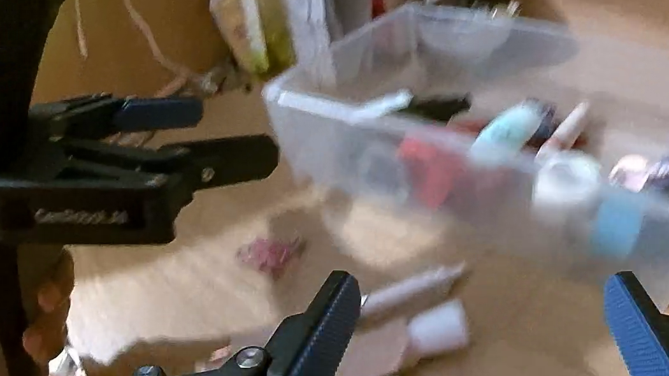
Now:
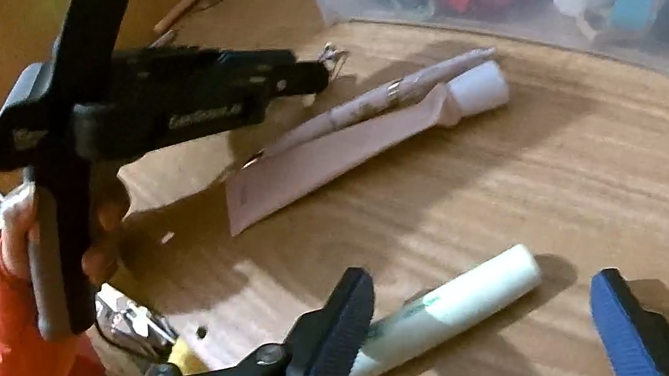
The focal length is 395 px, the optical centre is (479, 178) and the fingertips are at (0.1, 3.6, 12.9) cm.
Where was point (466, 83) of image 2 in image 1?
[429, 327]
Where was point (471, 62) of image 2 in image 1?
[437, 288]
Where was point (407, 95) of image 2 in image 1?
[369, 318]
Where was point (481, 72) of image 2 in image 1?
[446, 314]
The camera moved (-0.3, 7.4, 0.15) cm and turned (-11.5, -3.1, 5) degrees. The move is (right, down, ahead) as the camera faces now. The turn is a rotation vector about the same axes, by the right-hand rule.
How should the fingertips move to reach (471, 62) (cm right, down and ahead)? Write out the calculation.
Match in image 1: (437, 288)
Lens distortion: small
Corrected for the turn = (437, 288) rotated by (11.5, 3.1, -5) degrees = (466, 208)
Parallax in y = 208 - 62 = 146 px
Pixels from centre = 208 - 178 = 30 px
Depth = (focal length * move down - pixels from centre * move ahead) / parallax = (395 * 7.4 - 30 * 0.15) / 146 = (2923 - 4.5) / 146 = 2918.5 / 146 = 20.0 cm
Right of the camera: about -0.5 cm
Down from the camera: about -6.1 cm
Offset = (right, down, depth) - fingertips = (-0.5, -6.1, 20.0) - (0.1, 3.6, 12.9) = (-0.6, -9.7, 7.1) cm
If I closed now, would that point be between the fingertips? no
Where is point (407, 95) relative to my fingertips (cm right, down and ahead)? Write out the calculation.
Match in image 1: (369, 318)
Lens distortion: too large to triangulate
Estimated depth: about 18.9 cm
Right of the camera: about -3.6 cm
Down from the camera: about -4.1 cm
Offset = (right, down, depth) - fingertips = (-3.6, -4.1, 18.9) - (0.1, 3.6, 12.9) = (-3.7, -7.7, 6.0) cm
If I closed now, would that point be between the fingertips? no
